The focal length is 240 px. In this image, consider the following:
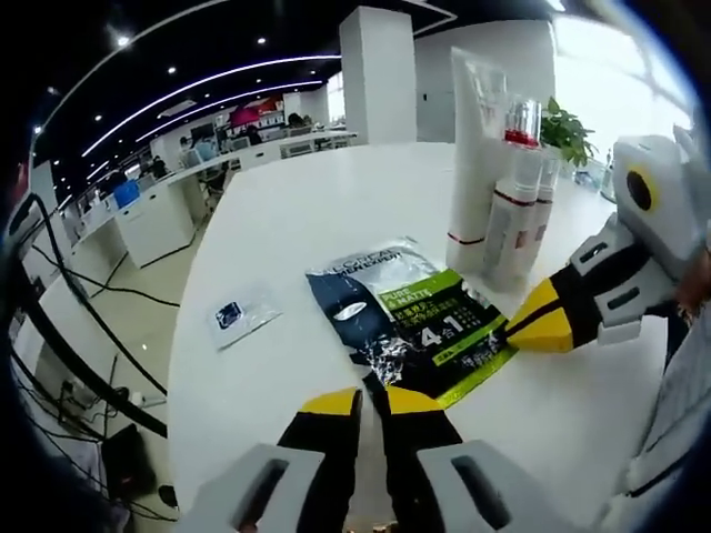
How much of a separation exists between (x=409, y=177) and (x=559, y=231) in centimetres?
30.6

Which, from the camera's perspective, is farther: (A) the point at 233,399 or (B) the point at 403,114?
(B) the point at 403,114

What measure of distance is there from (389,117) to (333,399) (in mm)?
2862

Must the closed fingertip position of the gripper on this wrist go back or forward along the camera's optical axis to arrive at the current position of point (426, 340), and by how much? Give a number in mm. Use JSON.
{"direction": "forward", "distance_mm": 21}

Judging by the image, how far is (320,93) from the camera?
3.757 m

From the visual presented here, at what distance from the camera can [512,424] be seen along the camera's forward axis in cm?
9.1

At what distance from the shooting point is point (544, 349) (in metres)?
0.112

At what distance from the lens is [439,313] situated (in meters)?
0.162

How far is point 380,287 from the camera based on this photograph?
0.609 ft

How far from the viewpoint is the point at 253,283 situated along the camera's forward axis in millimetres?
201

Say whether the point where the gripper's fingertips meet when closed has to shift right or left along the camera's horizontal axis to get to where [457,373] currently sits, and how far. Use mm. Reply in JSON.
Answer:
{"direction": "right", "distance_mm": 57}

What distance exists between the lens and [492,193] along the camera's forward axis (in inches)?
5.81

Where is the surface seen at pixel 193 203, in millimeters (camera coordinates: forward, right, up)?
(2076, -2011, 898)

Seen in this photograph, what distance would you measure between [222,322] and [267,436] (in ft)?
0.347

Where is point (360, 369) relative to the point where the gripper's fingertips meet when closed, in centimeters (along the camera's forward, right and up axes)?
(0.9, -0.1, -0.2)

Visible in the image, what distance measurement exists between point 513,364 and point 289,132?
3.864m

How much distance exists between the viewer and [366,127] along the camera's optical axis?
2.218m

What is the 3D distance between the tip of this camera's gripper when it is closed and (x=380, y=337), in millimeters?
31

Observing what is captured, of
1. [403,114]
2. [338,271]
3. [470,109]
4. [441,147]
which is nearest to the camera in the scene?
[470,109]

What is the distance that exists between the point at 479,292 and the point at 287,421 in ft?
0.548

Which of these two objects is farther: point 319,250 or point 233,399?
point 319,250

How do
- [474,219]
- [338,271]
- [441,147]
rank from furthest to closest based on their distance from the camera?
[441,147] → [338,271] → [474,219]

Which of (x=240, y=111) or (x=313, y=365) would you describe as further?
(x=240, y=111)

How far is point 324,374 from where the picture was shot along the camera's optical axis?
132 millimetres

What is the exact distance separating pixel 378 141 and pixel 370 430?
2.790 m

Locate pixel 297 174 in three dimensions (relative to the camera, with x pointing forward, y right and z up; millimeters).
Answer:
(530, -175, 267)

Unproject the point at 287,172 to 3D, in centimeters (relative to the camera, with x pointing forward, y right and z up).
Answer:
(56.7, -21.7, 29.6)
